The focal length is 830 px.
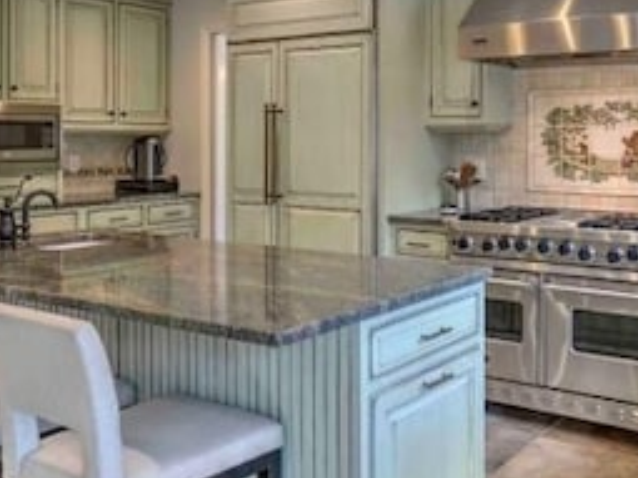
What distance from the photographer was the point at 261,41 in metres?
4.82

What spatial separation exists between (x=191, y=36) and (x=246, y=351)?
4345 mm

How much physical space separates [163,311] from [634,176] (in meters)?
2.89

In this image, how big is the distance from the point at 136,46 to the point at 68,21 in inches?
20.7

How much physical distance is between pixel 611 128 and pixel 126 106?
3463 millimetres

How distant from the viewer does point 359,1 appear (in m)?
4.34

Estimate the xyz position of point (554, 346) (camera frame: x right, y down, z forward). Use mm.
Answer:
(1081, 494, 3701)

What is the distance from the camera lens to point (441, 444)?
2331 millimetres

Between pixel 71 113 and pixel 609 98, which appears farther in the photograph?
pixel 71 113

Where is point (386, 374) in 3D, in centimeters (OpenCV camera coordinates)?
(18, 34, 209)

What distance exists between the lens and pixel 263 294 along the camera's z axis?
217 centimetres

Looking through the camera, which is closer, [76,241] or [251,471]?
[251,471]

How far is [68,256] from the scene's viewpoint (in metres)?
2.94

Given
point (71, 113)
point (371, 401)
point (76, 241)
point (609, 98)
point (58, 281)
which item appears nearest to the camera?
point (371, 401)

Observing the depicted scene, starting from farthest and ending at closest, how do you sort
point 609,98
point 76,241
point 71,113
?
point 71,113, point 609,98, point 76,241

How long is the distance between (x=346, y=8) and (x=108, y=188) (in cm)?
271

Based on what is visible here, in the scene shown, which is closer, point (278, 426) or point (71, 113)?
point (278, 426)

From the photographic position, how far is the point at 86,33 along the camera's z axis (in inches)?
229

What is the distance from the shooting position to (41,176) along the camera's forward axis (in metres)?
5.55

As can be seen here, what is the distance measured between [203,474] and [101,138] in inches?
186

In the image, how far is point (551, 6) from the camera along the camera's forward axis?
12.3ft

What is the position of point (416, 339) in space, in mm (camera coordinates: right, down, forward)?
(264, 263, 2189)

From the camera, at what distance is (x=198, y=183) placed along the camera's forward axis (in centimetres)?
630
